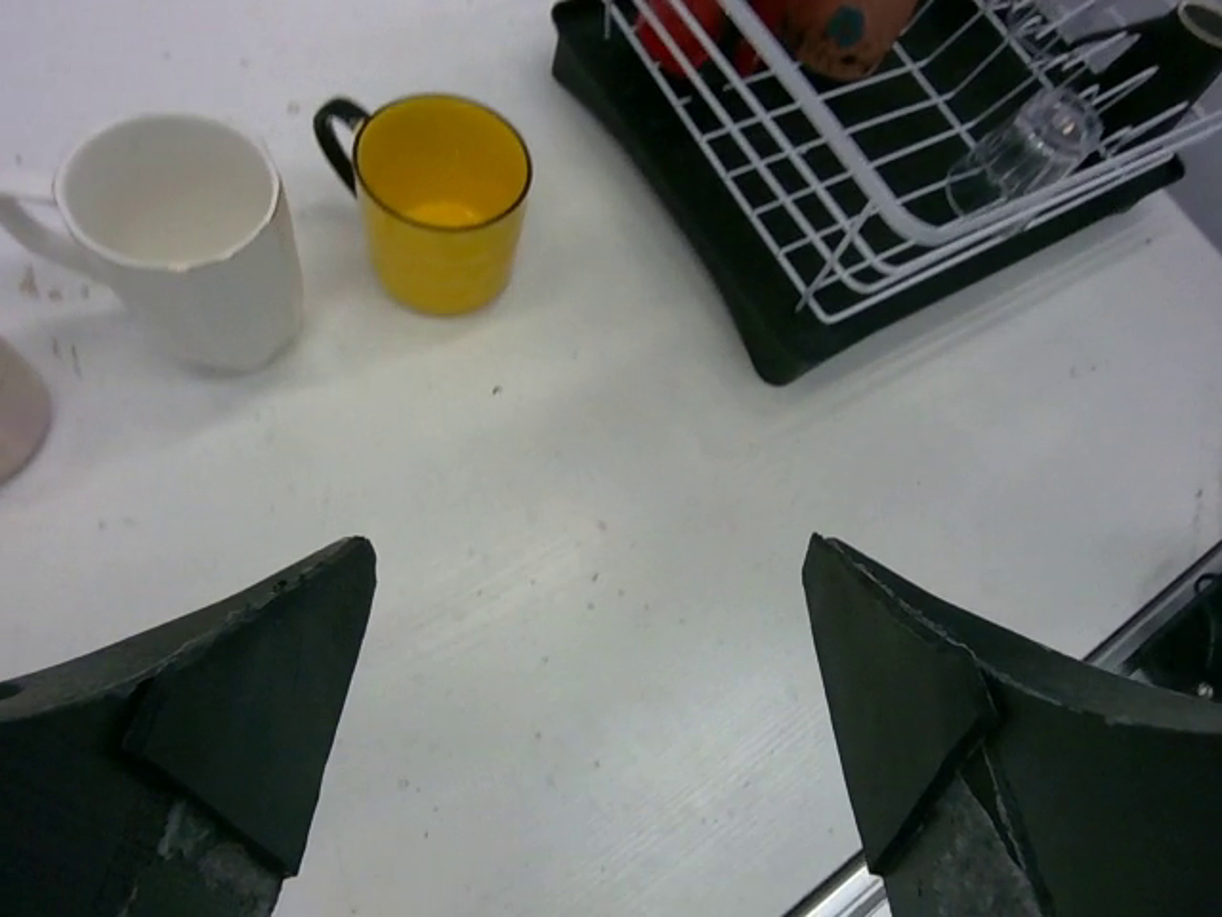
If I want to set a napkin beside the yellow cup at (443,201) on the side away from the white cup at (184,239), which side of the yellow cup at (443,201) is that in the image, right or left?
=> Right
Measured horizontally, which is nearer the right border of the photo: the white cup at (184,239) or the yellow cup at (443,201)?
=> The yellow cup
